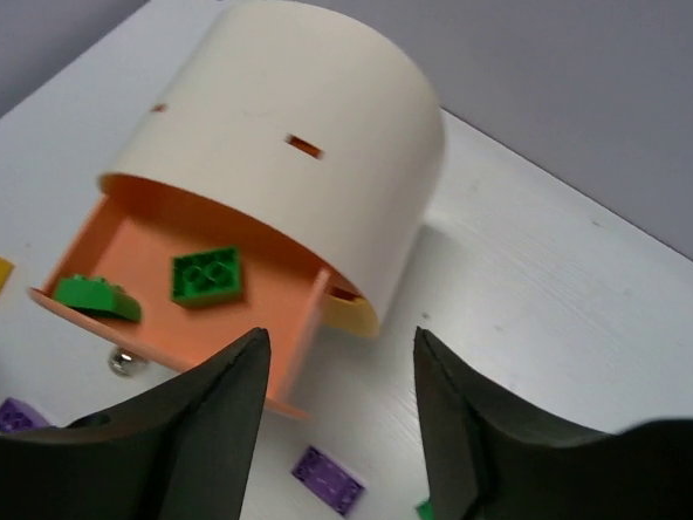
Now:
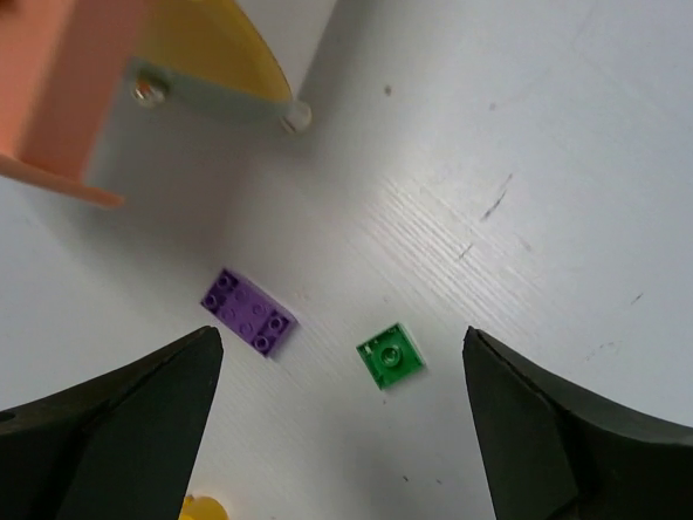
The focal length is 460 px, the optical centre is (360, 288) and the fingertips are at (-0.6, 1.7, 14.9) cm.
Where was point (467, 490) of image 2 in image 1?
out of view
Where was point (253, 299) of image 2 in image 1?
[332, 469]
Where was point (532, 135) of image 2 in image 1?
[527, 350]
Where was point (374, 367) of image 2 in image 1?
out of view
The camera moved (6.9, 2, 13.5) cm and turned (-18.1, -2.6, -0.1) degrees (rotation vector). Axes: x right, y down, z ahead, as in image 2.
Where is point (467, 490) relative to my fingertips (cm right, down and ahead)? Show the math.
In image 1: out of view, so can't triangulate
Depth by eye ~ 29.7 cm
Right of the camera ~ 7.0 cm
Down from the camera ~ 13.2 cm
Offset = (right, down, depth) - fingertips = (7.0, 13.2, 29.7) - (-0.6, 1.7, 14.9) = (7.6, 11.5, 14.8) cm
Between the fingers? no
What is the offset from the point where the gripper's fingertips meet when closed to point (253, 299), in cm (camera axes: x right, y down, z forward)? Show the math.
In image 1: (332, 469)
Lens distortion: small
Without the rotation = (332, 469) rotated by (18.1, 2.6, 0.1) degrees = (354, 315)
Shift in x = 354 - 253 = 101 px
Pixels from centre = 354 - 360 = -6 px
Depth = (focal length * move right - pixels from centre * move ahead) / shift = (460 * 6.9 - (-6) * 13.5) / 101 = (3174 - (-81)) / 101 = 3255 / 101 = 32.2 cm
Right of the camera = (x - centre x) * depth / focal length = (253 - 360) * 32.2 / 460 = -7.5 cm
Down from the camera = (y - centre y) * depth / focal length = (299 - 288) * 32.2 / 460 = 0.8 cm
Offset = (right, down, depth) - fingertips = (-7.5, 0.8, 32.2) - (-0.6, 1.7, 14.9) = (-6.9, -0.9, 17.3) cm
Between the fingers? no
